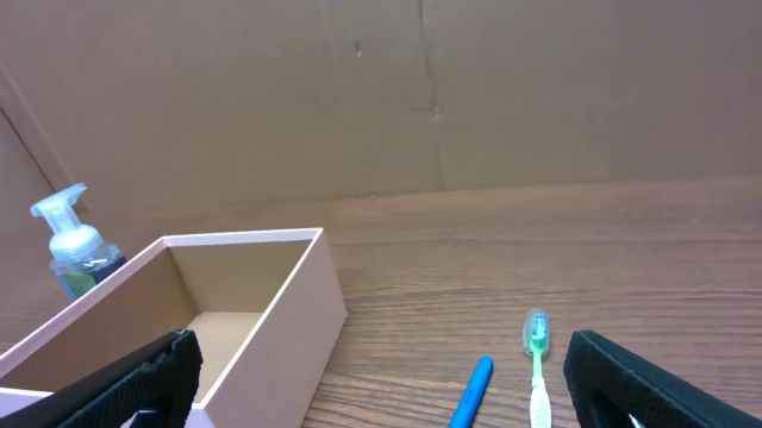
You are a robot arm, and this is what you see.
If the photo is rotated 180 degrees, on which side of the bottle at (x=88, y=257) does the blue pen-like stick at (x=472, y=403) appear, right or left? left
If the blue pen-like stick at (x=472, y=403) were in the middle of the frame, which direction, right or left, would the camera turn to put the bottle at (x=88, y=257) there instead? left
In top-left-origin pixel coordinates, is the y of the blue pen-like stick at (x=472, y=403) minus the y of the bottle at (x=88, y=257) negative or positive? positive
